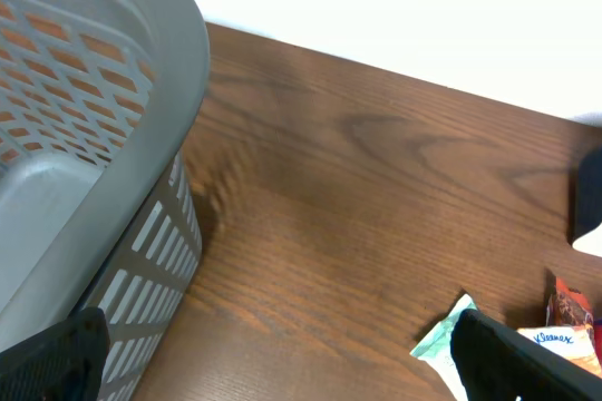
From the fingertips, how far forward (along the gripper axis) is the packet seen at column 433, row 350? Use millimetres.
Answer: ~172 mm
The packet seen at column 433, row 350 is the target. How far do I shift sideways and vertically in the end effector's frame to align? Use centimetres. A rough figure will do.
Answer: 15 cm right, 20 cm down
